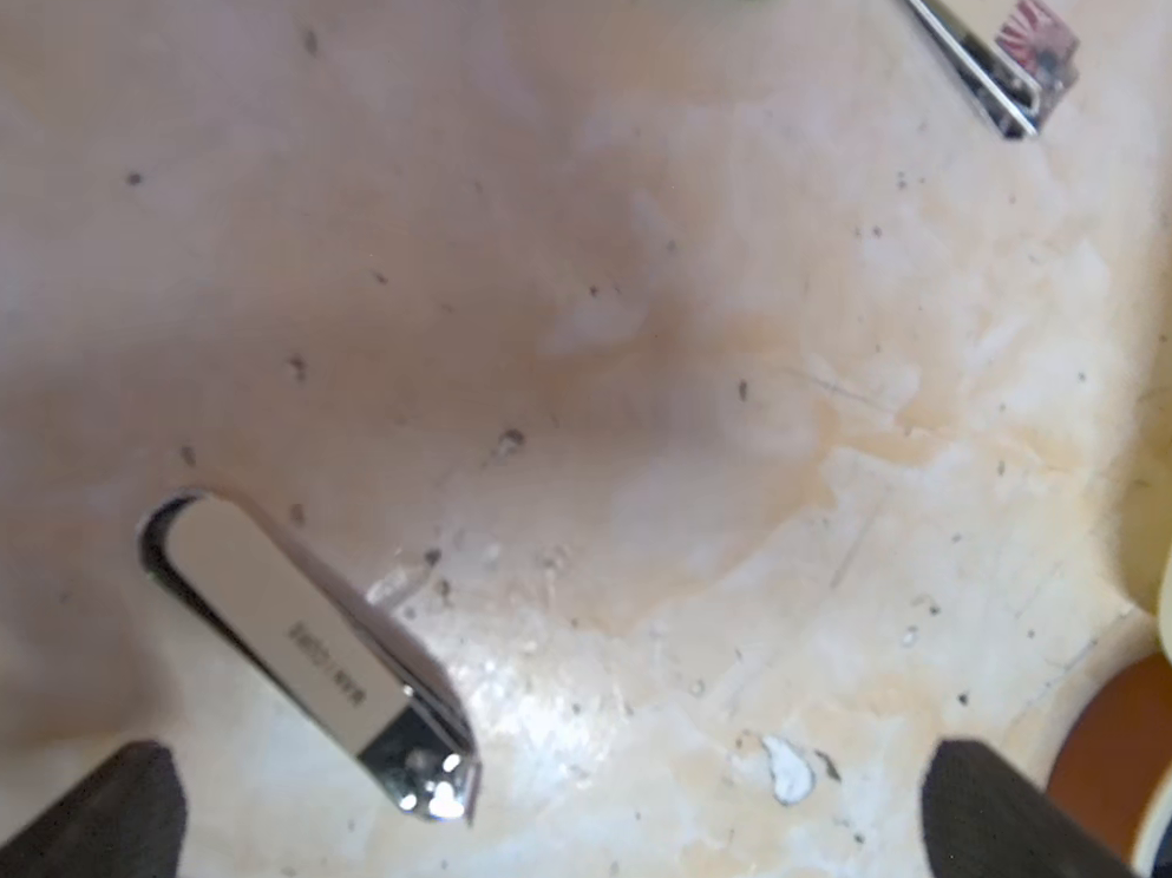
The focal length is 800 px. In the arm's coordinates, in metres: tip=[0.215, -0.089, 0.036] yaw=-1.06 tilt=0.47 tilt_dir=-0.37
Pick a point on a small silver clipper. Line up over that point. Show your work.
Small silver clipper: at (310, 654)
Going straight down, the gripper lands at: (484, 669)
Offset right in the image ≈ -0.024 m
Offset up in the image ≈ 0.011 m
Image right, in the arm's axes = (cos(yaw), sin(yaw)) = (cos(-1.06), sin(-1.06)) = (0.489, -0.872)
Image up, in the arm's axes = (-sin(yaw), cos(yaw)) = (0.872, 0.489)
Move = offset right × image right + offset up × image up = -0.024 × (0.489, -0.872) + 0.011 × (0.872, 0.489) = (-0.002, 0.026) m
New position = tip + move = (0.215, -0.089) + (-0.002, 0.026) = (0.213, -0.063) m
Distance to move = √((-0.002)² + 0.026²) = 0.026 m
Lined up before moving (within 0.02 m)? 0.026 ≥ 0.02, so no
